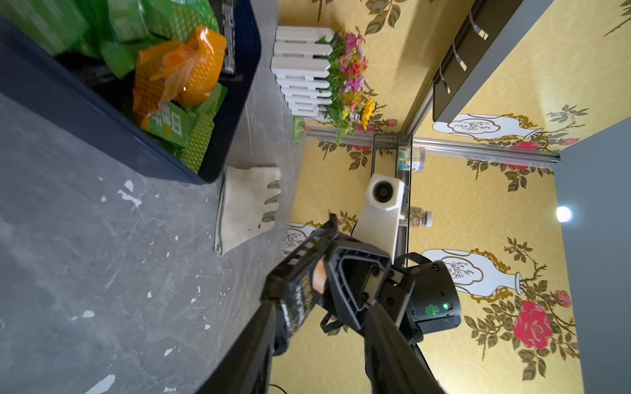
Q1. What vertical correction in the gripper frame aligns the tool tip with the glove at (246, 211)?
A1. In the gripper frame, the vertical correction needed to align with the glove at (246, 211) is 124 mm down.

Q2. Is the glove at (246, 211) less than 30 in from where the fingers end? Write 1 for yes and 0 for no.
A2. 1

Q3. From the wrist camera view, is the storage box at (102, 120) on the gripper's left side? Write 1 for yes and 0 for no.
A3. 1

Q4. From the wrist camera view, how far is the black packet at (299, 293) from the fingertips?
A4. Around 25 mm to the black packet at (299, 293).

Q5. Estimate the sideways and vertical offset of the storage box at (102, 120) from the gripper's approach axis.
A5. Go 116 mm to the left and 67 mm up.

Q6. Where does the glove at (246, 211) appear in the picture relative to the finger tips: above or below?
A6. The glove at (246, 211) appears above the finger tips in the picture.

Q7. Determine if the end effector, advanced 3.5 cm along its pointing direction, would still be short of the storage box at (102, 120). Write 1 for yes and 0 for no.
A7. 1

